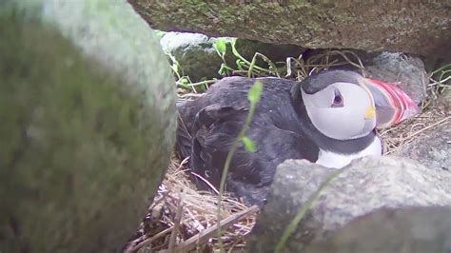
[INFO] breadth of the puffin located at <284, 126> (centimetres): 11.9
